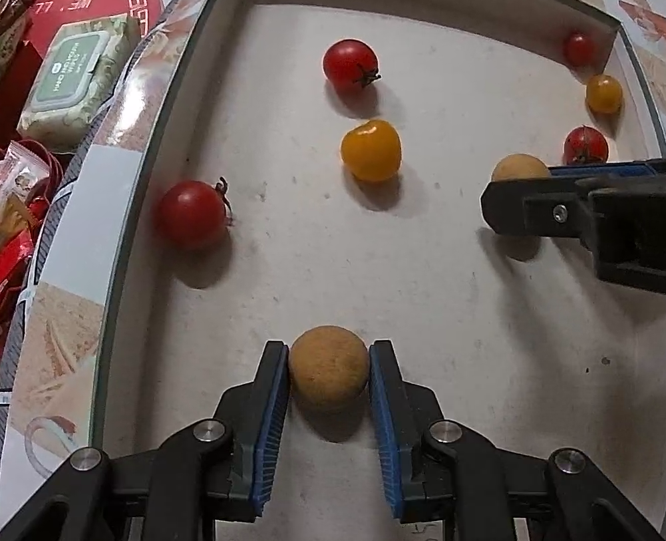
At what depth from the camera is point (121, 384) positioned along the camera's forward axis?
10.8cm

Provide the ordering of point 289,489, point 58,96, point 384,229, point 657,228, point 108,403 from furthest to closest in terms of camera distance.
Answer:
1. point 58,96
2. point 384,229
3. point 289,489
4. point 108,403
5. point 657,228

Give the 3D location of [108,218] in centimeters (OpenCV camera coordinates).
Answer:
(-8.7, -1.9, 14.1)

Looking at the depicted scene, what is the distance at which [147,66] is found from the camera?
0.158 metres

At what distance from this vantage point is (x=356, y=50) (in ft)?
0.460

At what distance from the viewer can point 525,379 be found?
0.451ft

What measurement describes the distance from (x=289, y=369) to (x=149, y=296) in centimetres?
5.3

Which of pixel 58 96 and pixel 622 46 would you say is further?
pixel 58 96

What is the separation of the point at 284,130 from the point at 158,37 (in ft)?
0.292

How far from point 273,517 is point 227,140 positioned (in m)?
0.137

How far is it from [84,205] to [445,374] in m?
0.152

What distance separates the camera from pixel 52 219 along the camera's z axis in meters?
0.142

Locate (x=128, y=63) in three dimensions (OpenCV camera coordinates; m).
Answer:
(-0.100, -0.100, 0.164)

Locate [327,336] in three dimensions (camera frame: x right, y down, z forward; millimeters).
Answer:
(-2, 18, 113)

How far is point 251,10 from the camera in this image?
0.165 m

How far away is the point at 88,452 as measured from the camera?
68 millimetres

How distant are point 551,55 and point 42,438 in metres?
0.302

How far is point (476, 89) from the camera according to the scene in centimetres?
16.6

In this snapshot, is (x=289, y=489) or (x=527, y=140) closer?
(x=289, y=489)

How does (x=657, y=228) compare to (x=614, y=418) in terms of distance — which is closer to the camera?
(x=657, y=228)

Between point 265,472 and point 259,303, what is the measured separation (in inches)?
2.63

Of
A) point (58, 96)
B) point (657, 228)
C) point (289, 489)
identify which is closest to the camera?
point (657, 228)

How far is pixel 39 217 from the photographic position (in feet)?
0.944
